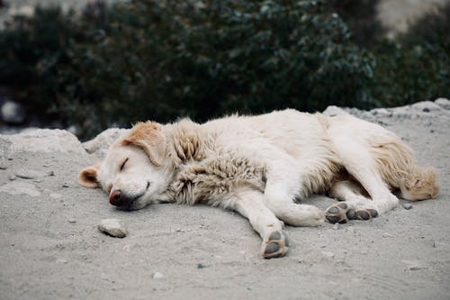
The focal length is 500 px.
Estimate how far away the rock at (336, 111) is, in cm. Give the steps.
Opposite edges: (323, 113), (349, 113)
Actual size ≈ 38.4 cm
Size in the image = 349 − 323 = 26 px
Depth = focal length × actual size ÷ size in the image = 500 × 38.4 ÷ 26 = 738.5 cm
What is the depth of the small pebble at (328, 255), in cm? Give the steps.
Opposite edges: (321, 253), (334, 255)
Actual size ≈ 9.5 cm
Size in the image = √((334 − 321)² + (255 − 253)²) = 13 px
Depth = focal length × actual size ÷ size in the image = 500 × 9.5 ÷ 13 = 365.4 cm
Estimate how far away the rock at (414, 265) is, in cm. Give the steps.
Opposite edges: (403, 264), (426, 264)
Actual size ≈ 15.4 cm
Size in the image = 426 − 403 = 23 px
Depth = focal length × actual size ÷ size in the image = 500 × 15.4 ÷ 23 = 334.8 cm
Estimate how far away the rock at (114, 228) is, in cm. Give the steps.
Opposite edges: (99, 222), (127, 234)
Actual size ≈ 23.8 cm
Size in the image = √((127 − 99)² + (234 − 222)²) = 30 px
Depth = focal length × actual size ÷ size in the image = 500 × 23.8 ÷ 30 = 396.7 cm
